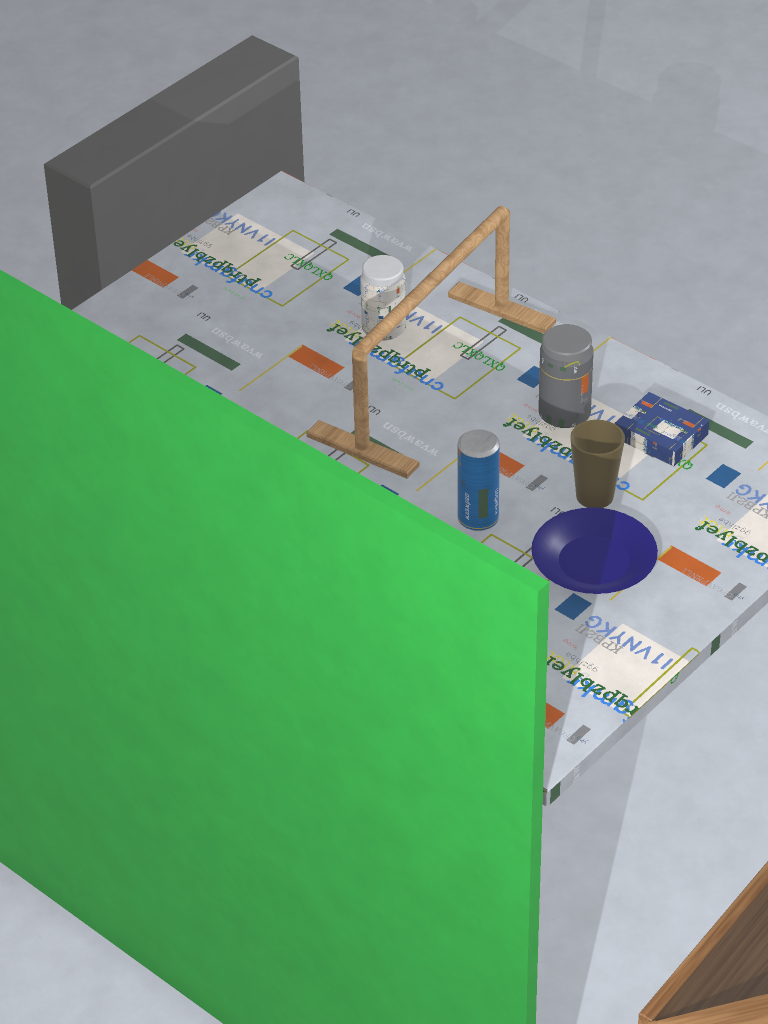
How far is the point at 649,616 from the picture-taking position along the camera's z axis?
3383 mm

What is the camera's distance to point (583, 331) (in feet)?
11.790

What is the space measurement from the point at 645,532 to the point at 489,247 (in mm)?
2013

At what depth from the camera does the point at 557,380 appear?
11.775 ft

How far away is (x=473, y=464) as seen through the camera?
342.2 centimetres

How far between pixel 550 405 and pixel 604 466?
0.604ft

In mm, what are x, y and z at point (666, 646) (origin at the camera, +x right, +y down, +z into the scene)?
(347, 165, 3344)

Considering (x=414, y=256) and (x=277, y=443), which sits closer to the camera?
(x=277, y=443)

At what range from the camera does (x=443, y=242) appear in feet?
17.761

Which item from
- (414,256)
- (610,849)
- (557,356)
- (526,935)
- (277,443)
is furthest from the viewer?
(610,849)

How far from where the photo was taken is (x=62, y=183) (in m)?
4.516

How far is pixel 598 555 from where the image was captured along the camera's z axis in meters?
3.460

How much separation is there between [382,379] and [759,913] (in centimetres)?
133.2

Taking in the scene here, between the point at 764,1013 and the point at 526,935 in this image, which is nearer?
the point at 764,1013

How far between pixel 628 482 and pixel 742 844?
91.3cm

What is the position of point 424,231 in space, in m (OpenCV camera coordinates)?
(0.081, -0.560, 5.442)

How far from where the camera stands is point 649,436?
3.593m
